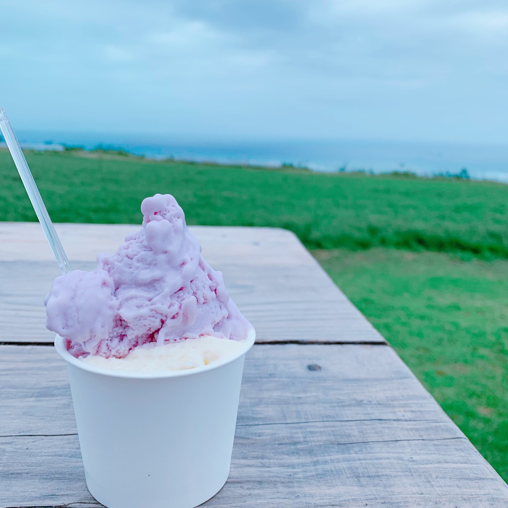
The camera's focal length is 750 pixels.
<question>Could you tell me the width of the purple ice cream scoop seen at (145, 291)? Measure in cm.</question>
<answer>8.3 centimeters.</answer>
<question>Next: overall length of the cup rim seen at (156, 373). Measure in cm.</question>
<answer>7.8 centimeters.</answer>
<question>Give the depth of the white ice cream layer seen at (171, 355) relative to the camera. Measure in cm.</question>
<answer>33.9 centimeters.</answer>
